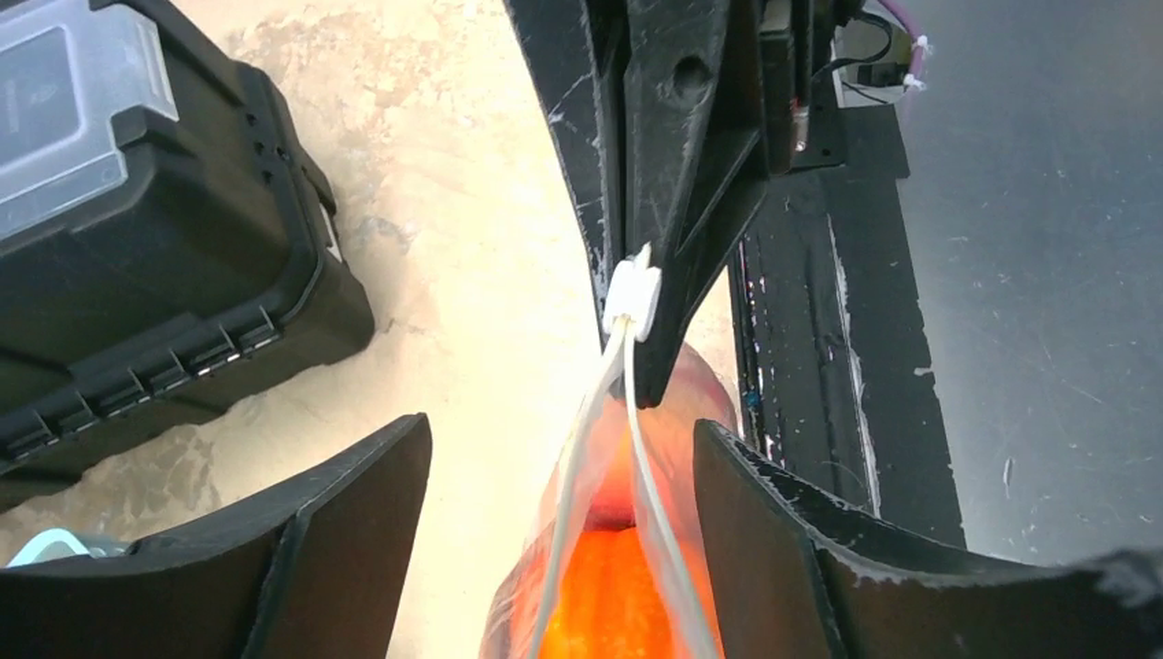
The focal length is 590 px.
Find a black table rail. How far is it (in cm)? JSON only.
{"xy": [823, 330], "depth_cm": 40.2}
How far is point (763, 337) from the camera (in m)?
0.408
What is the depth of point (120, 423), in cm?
37.8
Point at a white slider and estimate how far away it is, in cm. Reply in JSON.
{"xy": [632, 291], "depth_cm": 14.0}
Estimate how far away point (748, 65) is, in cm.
14.0
